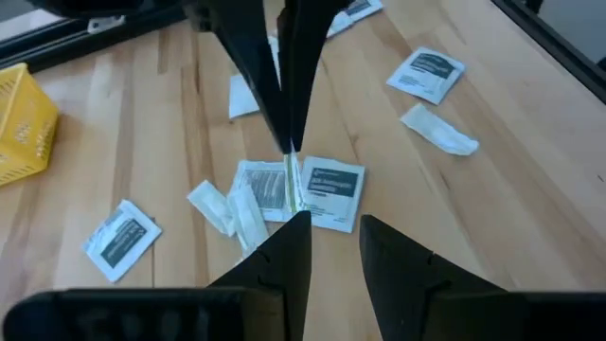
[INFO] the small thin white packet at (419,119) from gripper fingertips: 17.4 centimetres
